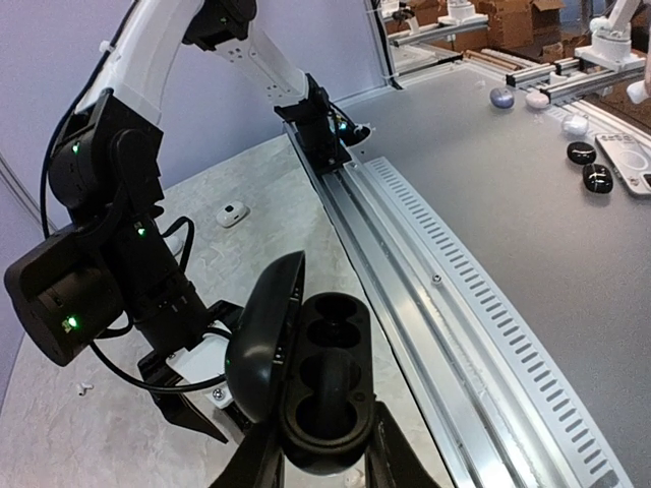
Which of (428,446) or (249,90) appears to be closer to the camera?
(428,446)

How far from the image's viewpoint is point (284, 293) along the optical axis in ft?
0.301

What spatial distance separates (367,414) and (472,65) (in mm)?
954

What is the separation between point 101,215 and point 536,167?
52.9 cm

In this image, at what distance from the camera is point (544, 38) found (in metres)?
3.044

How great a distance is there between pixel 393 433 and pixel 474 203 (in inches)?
16.16

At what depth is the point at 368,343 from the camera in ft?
0.335

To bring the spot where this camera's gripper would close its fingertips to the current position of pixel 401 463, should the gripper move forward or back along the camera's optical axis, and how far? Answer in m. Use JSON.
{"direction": "back", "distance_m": 0.030}

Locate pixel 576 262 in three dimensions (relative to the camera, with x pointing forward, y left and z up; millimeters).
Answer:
(312, -280, -25)

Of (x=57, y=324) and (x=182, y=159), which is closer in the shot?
(x=57, y=324)

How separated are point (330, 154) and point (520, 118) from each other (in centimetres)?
36.5

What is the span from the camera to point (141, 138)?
0.201 meters

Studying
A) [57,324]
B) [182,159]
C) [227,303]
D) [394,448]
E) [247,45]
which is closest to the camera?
[394,448]

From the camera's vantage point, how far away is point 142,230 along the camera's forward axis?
0.726 feet

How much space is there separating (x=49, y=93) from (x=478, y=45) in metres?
3.969

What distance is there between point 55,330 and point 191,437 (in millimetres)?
224

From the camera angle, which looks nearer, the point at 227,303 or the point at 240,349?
the point at 240,349

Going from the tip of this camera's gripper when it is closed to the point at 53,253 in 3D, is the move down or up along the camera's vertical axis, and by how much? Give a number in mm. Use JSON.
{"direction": "up", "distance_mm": 44}

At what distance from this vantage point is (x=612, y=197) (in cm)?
35.0

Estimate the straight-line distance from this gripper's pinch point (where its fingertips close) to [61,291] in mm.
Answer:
168

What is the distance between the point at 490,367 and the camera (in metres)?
0.274

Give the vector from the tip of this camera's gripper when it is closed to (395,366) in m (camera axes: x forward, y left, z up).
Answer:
(0.215, -0.068, -0.067)

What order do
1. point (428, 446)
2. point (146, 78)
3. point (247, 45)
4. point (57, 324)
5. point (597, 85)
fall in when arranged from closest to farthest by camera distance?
point (57, 324) → point (146, 78) → point (428, 446) → point (247, 45) → point (597, 85)

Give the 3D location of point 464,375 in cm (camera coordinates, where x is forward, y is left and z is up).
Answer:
(27.8, -12.7, -12.2)

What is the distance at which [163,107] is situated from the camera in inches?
28.10

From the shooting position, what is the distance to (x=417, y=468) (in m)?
0.060

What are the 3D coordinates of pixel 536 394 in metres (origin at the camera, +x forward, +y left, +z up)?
(0.239, -0.184, -0.134)
